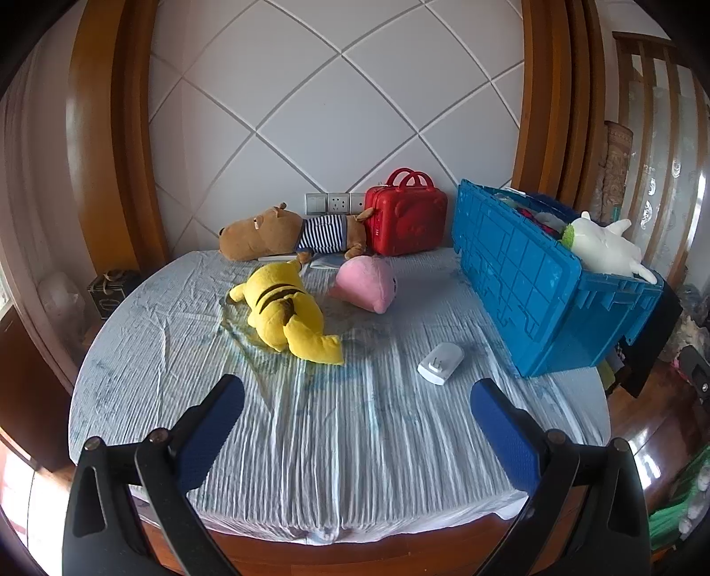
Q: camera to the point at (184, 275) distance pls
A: 81.0 cm
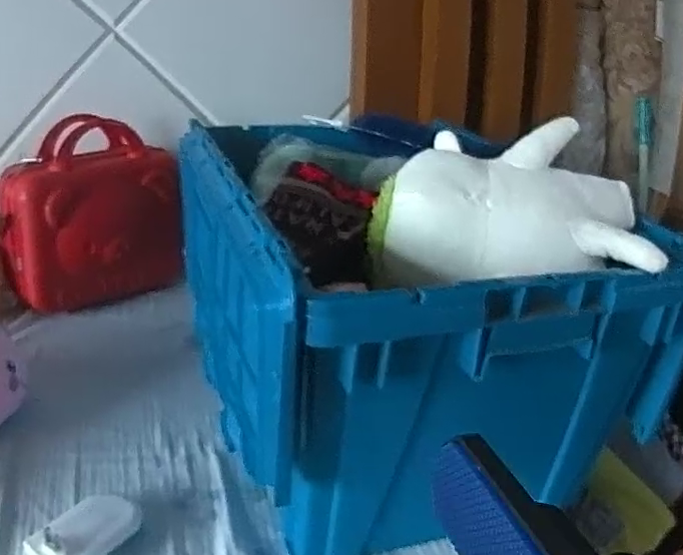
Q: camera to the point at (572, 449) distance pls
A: 56.7 cm
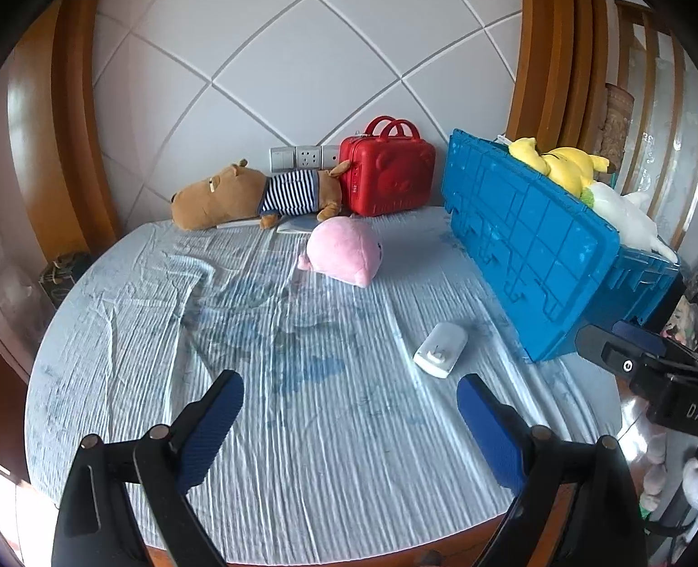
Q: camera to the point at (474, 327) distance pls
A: 51.0 cm
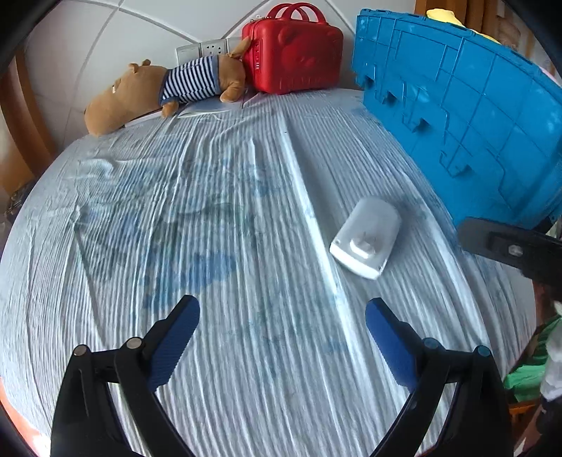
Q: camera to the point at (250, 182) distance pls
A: 31.2 cm
